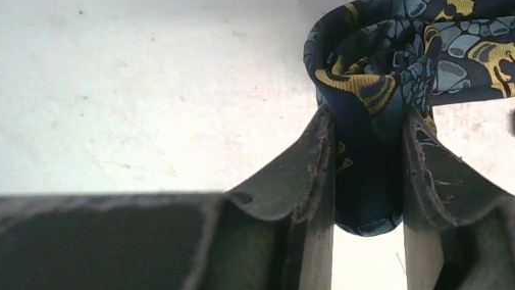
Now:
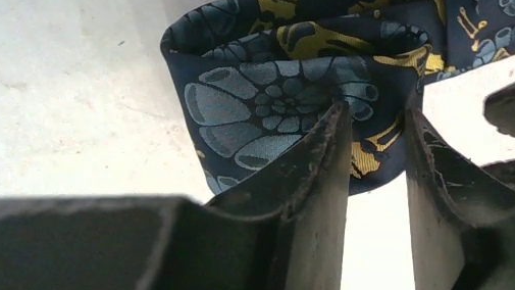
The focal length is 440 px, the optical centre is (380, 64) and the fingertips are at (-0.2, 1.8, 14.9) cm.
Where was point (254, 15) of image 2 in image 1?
[440, 6]
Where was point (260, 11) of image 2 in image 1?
[446, 3]
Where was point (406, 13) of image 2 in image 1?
out of view
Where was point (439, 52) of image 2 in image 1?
out of view
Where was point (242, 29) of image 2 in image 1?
[428, 16]
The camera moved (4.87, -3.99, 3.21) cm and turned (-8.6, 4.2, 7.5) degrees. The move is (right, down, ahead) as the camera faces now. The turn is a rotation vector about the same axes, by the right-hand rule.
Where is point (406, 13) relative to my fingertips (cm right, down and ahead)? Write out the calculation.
In image 1: out of view, so can't triangulate
Depth ≈ 16.8 cm
Right of the camera = (x - centre x) · depth / focal length = (406 - 380) · 16.8 / 440 = 1.0 cm
Down from the camera = (y - centre y) · depth / focal length = (13 - 64) · 16.8 / 440 = -1.9 cm
From the fingertips = (right, down, depth) - fingertips = (1.0, -1.9, 16.8) - (-0.2, 1.8, 14.9) = (1.2, -3.7, 1.9) cm
Would closing now pinch that exact spot? no
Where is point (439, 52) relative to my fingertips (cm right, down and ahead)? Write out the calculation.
In image 1: out of view, so can't triangulate
Depth ≈ 18.1 cm
Right of the camera = (x - centre x) · depth / focal length = (439 - 380) · 18.1 / 440 = 2.4 cm
Down from the camera = (y - centre y) · depth / focal length = (52 - 64) · 18.1 / 440 = -0.5 cm
From the fingertips = (right, down, depth) - fingertips = (2.4, -0.5, 18.1) - (-0.2, 1.8, 14.9) = (2.6, -2.3, 3.2) cm
Would closing now pinch that exact spot? no
